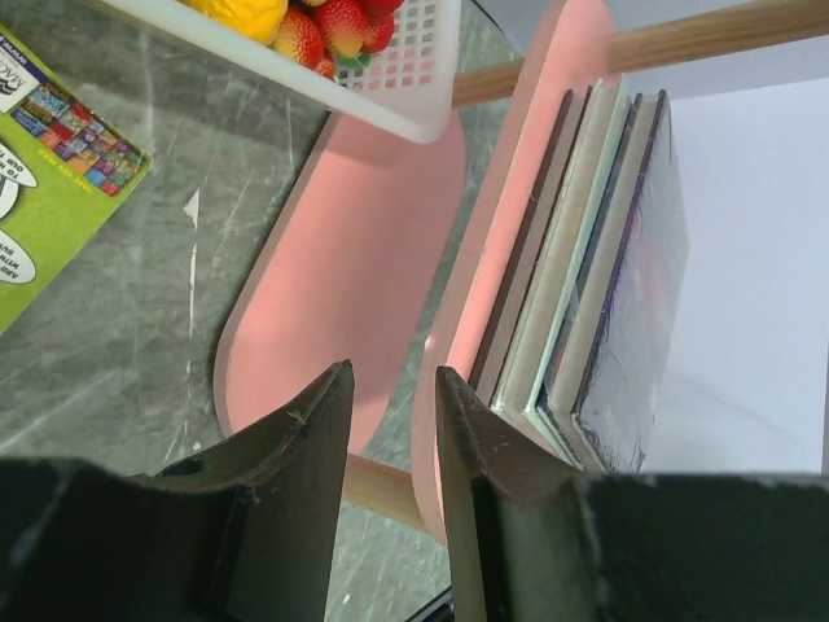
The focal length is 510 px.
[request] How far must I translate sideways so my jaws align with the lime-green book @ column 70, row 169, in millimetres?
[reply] left by 161
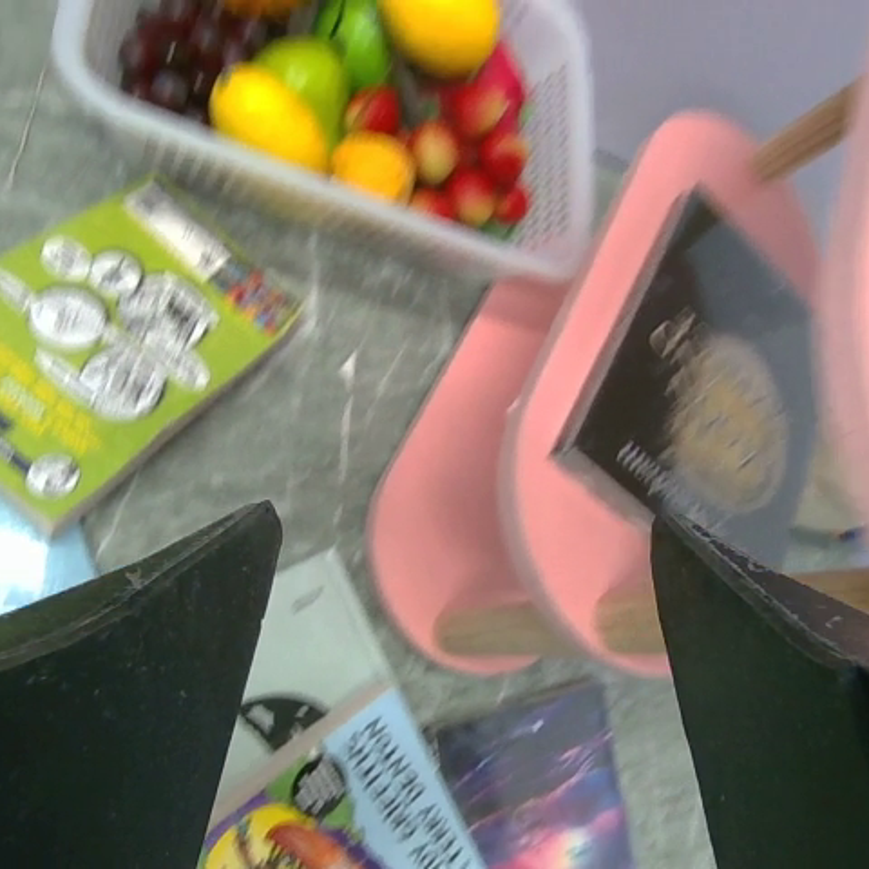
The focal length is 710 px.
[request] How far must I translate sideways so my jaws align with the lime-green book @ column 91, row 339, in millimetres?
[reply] left by 218
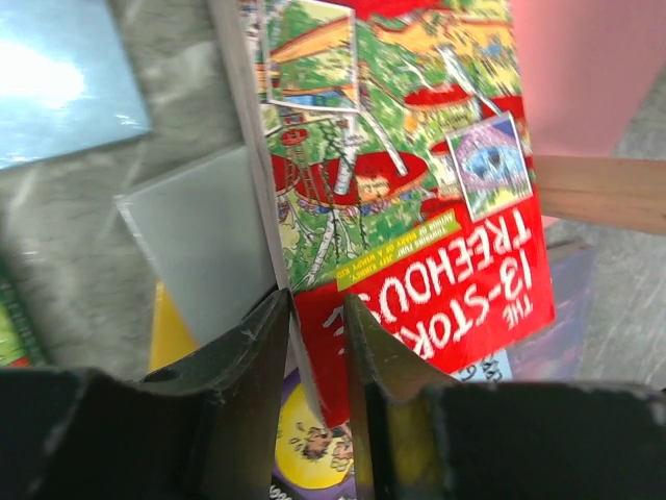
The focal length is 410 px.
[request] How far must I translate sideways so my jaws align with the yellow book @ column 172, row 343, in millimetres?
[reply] left by 64
